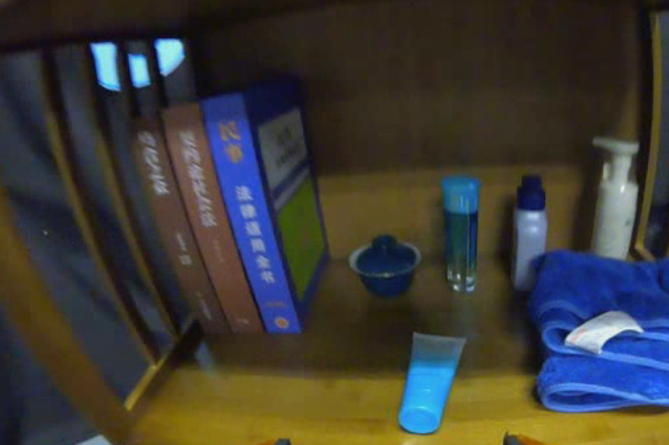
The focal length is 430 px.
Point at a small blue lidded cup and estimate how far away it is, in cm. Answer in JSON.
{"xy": [385, 265], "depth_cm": 43.6}
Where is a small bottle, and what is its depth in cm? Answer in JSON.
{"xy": [530, 231], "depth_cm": 40.8}
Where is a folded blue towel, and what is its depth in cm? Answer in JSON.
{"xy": [632, 328], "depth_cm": 26.8}
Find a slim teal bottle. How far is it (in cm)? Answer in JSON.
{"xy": [460, 231], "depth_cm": 42.4}
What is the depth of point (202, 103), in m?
0.294
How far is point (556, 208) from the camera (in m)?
0.497
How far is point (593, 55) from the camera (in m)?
0.384
